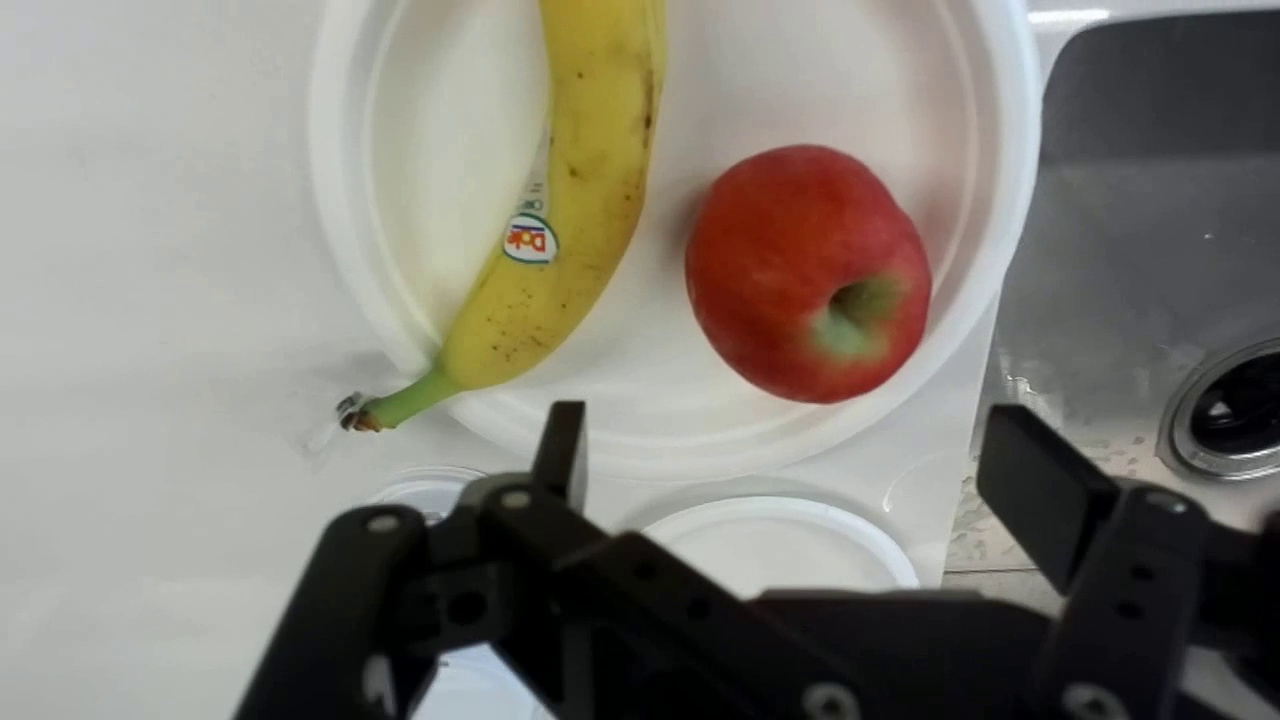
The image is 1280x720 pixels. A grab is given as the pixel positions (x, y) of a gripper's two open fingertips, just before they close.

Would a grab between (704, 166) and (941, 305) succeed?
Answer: Yes

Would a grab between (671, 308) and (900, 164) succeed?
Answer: Yes

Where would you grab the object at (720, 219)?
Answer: [[666, 322], [947, 207]]

